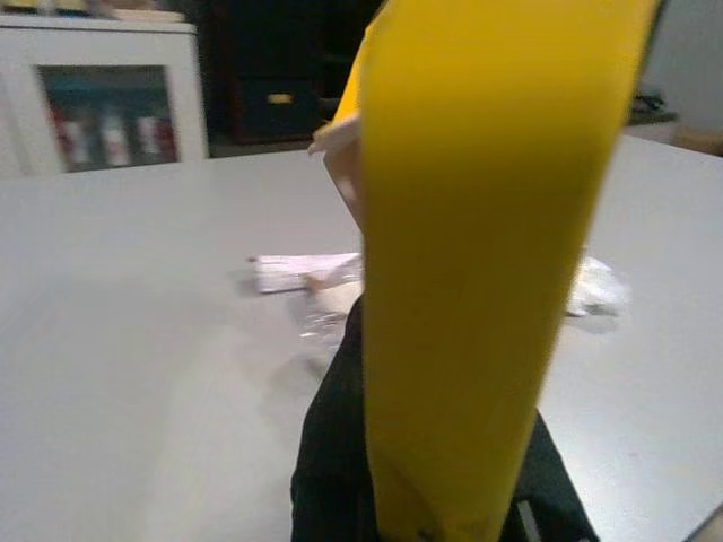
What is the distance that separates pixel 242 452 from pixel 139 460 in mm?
53

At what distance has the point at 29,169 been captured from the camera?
0.951m

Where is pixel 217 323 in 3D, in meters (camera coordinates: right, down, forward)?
(-0.108, 0.039, 0.338)

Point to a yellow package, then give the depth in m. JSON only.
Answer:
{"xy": [486, 226], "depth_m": 0.050}

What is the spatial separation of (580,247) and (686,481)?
0.267 metres

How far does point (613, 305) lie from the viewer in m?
0.388

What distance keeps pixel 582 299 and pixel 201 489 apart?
32.2cm

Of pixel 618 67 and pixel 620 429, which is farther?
pixel 620 429

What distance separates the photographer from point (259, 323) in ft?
1.115

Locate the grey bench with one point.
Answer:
(136,373)

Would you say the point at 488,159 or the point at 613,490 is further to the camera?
the point at 613,490

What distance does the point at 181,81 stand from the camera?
1.008 meters

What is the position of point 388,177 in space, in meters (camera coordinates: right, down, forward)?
(0.003, -0.010, 0.050)

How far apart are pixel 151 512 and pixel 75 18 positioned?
111.3 cm

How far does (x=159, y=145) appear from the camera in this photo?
1072 mm

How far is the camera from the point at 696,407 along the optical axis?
0.959 feet

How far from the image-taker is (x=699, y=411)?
28.8 cm

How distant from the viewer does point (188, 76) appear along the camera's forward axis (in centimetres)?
100.8

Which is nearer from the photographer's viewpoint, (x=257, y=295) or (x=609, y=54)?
(x=609, y=54)
